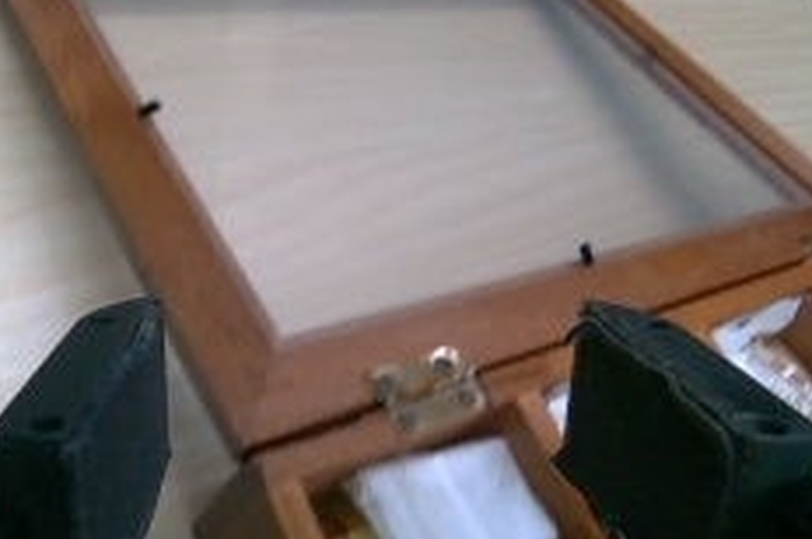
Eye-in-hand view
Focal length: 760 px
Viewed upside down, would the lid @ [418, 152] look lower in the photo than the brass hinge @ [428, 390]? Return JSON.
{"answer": "yes"}
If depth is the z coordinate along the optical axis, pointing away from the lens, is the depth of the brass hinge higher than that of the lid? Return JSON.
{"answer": "no"}
